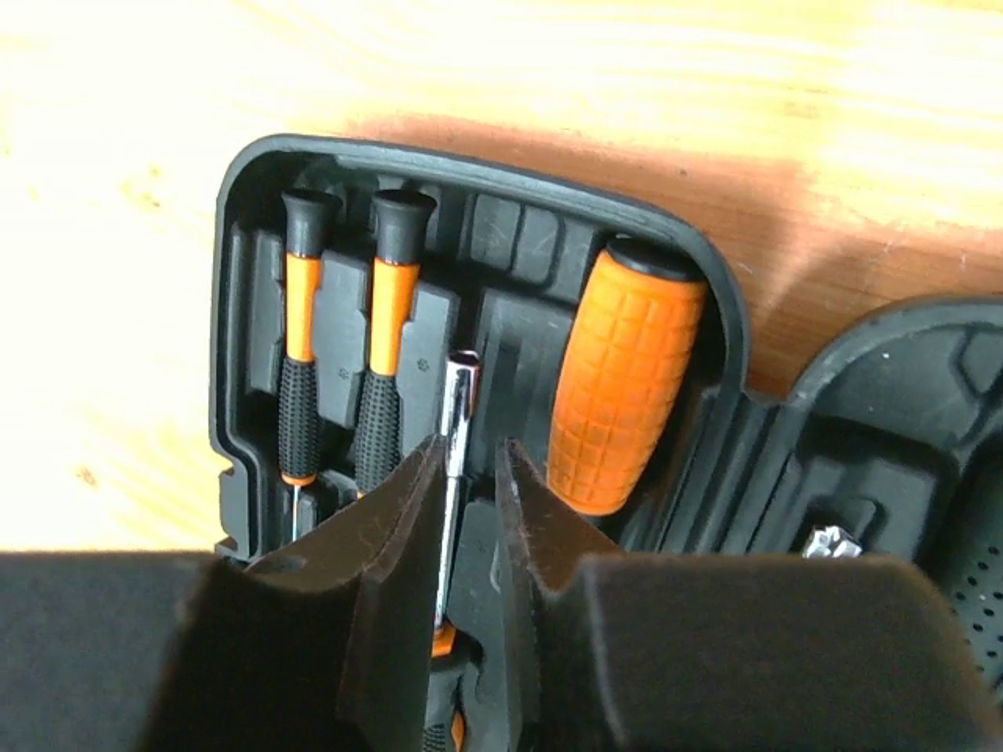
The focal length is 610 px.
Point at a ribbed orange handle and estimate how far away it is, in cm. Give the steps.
Pixel: (635, 321)
Opposite edges: (563, 367), (675, 397)
Size in pixels = sqrt((675 - 563)^2 + (397 - 367)^2) = 116 px
True size: about 2.5 cm
Depth = focal length * true size / size in pixels = 610 * 2.5 / 116 = 13.1 cm
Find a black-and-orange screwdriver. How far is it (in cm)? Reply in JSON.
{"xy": [311, 210], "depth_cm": 15.9}
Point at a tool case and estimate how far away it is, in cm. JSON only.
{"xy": [879, 447], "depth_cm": 12.8}
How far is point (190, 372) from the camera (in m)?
0.246
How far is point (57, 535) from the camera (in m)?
0.348
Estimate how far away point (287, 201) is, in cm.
15.9
